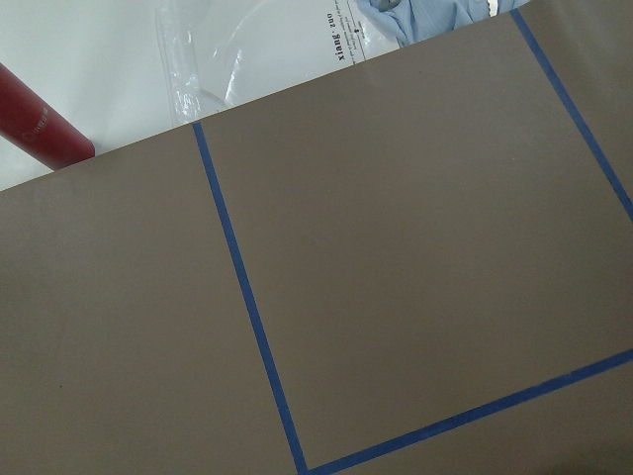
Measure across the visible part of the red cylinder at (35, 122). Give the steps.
Real size: about 5.7 cm
Edge pixels: (16, 145), (49, 107)
Size in the image = sqrt((49 - 16)^2 + (145 - 107)^2) = 50 px
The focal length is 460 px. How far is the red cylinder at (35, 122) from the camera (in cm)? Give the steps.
Distance = focal length * real size / size in the image = 460 * 5.7 / 50 = 52.4 cm
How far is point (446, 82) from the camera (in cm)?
53.4
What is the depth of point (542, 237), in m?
0.48
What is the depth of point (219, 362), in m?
0.47
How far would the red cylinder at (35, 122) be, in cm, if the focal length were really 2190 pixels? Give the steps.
Distance = focal length * real size / size in the image = 2190 * 5.7 / 50 = 249.7 cm
